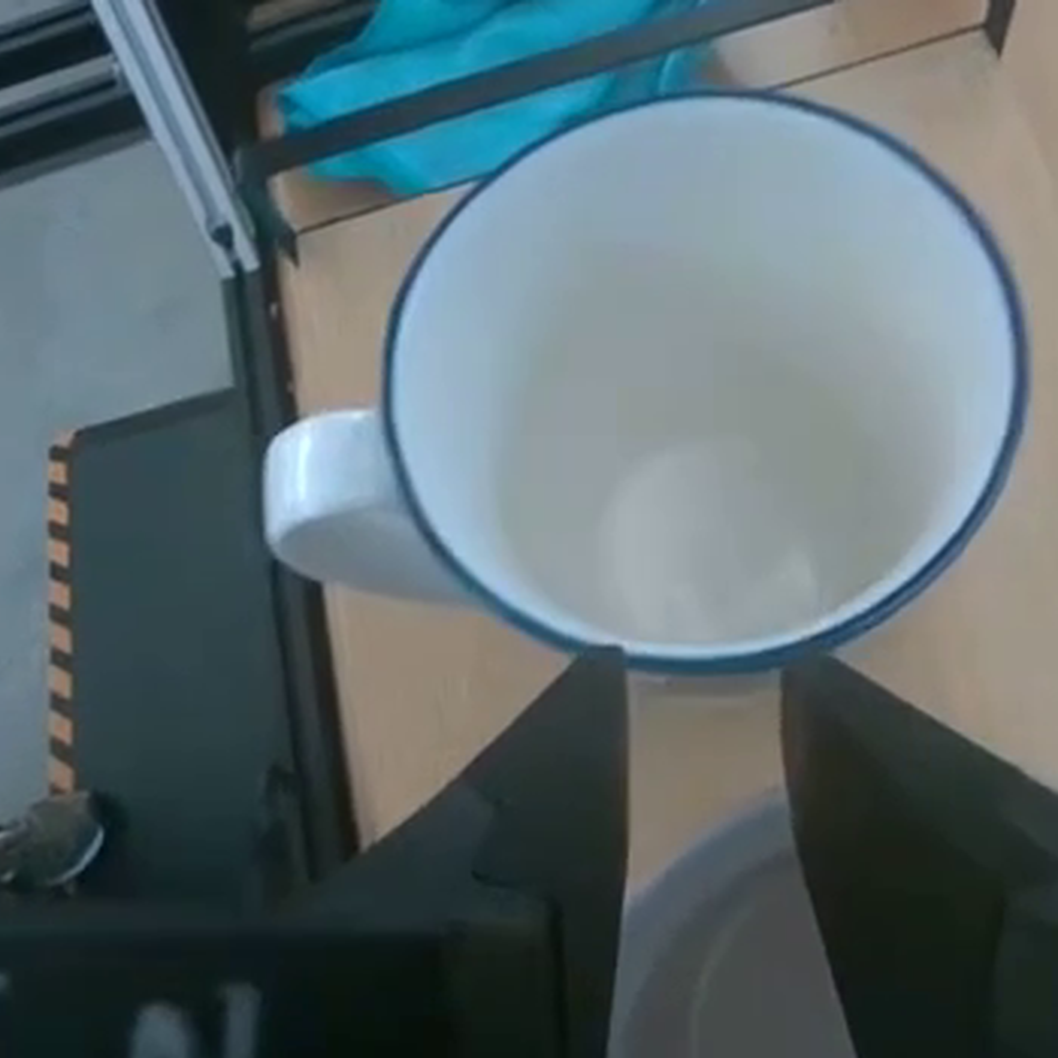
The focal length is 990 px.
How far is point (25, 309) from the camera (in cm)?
147.1
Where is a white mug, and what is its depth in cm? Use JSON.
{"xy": [702, 379], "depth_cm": 16.8}
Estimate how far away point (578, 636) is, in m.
0.12
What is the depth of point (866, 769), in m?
0.08
